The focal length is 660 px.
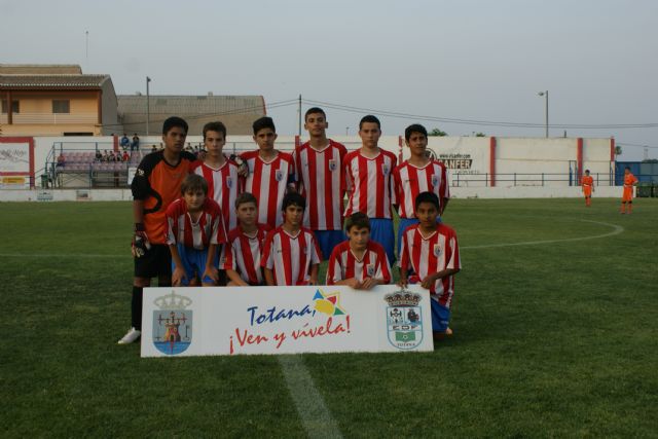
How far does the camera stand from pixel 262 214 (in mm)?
5445

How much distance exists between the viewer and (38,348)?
15.0ft

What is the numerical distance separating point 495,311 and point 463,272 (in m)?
2.35

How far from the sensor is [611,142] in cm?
4453

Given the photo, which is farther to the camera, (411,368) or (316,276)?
(316,276)

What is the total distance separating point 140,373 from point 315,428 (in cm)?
140

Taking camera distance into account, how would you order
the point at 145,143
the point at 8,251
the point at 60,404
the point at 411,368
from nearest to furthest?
the point at 60,404, the point at 411,368, the point at 8,251, the point at 145,143

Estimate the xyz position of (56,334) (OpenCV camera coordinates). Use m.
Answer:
(-2.06, 0.87, 4.98)

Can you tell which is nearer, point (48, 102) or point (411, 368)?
point (411, 368)

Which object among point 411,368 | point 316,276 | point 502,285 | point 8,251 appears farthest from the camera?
point 8,251

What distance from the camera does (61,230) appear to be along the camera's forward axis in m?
14.2

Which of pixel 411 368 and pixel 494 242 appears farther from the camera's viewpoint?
pixel 494 242

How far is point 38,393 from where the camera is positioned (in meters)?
3.61

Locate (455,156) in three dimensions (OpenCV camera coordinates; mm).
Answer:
(8235, -4068, 42875)

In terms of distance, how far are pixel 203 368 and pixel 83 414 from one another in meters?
0.92

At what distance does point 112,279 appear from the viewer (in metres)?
7.77

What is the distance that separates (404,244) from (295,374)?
1668mm

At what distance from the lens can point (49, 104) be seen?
149 ft

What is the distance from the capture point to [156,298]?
4.45m

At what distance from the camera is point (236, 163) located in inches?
209

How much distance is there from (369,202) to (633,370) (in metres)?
2.44

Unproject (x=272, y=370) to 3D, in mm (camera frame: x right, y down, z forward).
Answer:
(-344, 929, 4062)

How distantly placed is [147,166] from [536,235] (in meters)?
9.81
